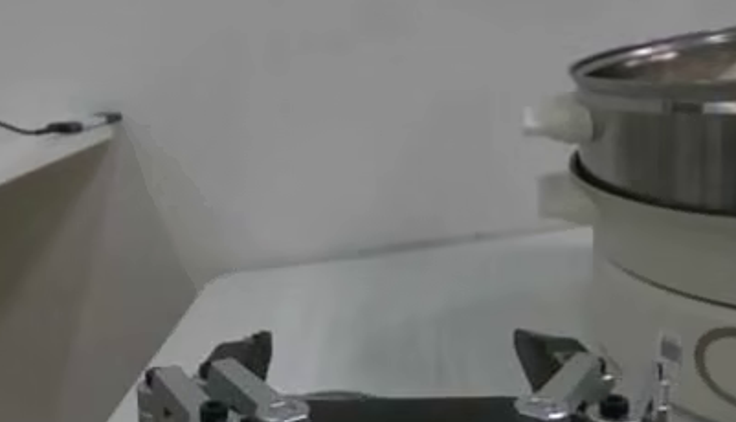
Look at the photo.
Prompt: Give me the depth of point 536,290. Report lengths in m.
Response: ~0.589m

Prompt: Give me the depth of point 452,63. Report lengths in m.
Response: ~0.682m

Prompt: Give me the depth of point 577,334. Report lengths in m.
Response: ~0.505m

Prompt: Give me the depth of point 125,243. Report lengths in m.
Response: ~0.779m

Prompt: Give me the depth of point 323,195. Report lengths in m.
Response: ~0.741m

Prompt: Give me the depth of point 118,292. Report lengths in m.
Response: ~0.801m

